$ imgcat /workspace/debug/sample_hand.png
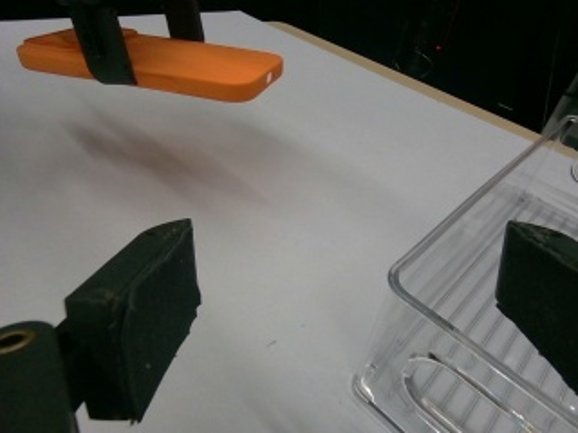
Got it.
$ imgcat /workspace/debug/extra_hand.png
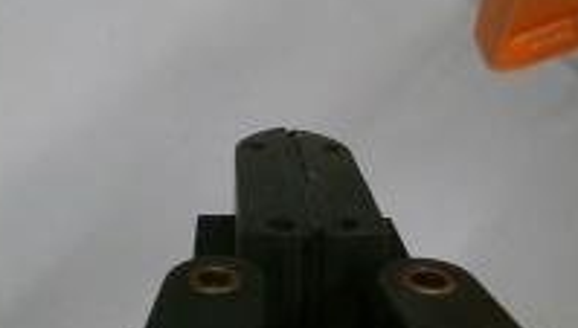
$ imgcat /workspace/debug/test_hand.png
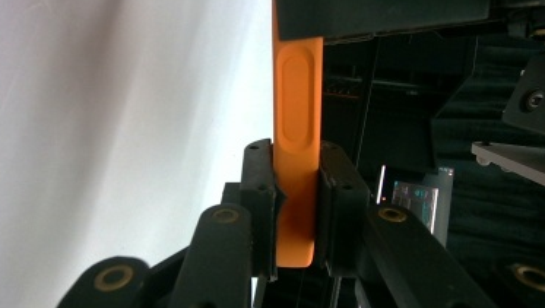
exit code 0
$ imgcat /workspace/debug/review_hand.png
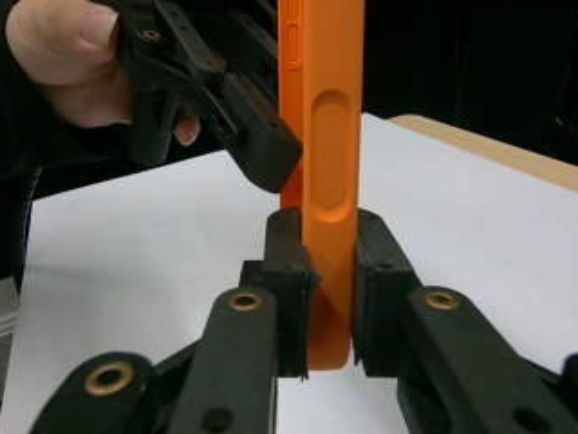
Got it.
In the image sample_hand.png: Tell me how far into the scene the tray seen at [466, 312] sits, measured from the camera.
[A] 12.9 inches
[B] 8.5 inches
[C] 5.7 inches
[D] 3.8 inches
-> B
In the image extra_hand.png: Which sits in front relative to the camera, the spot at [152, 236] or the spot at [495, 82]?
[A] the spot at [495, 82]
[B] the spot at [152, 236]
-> B
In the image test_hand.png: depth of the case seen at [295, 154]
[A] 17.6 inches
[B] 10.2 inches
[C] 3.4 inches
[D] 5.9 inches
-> C
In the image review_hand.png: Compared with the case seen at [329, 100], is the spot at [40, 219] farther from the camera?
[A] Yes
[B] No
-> A
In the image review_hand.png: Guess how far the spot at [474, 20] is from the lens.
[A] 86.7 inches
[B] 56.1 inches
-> B
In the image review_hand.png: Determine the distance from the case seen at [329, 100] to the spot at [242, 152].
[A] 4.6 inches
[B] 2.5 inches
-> B
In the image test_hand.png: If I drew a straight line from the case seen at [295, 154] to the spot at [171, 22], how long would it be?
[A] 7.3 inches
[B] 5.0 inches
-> B
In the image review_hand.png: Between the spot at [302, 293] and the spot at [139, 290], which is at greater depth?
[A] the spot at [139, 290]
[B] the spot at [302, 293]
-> A
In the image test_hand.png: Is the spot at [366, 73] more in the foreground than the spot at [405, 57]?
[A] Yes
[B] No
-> A
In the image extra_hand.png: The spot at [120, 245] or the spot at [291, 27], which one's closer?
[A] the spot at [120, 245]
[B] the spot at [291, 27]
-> A
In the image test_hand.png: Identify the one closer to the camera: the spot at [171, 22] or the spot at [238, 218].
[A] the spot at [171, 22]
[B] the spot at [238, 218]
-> B
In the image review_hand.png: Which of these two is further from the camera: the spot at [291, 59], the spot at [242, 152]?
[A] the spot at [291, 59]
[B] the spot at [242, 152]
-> B
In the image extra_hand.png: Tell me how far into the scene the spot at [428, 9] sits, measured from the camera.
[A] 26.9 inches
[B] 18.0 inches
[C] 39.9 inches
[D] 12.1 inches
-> D
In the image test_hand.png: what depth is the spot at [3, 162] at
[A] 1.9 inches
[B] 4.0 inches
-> B
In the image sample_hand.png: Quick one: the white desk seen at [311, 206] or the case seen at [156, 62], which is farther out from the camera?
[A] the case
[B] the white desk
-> B
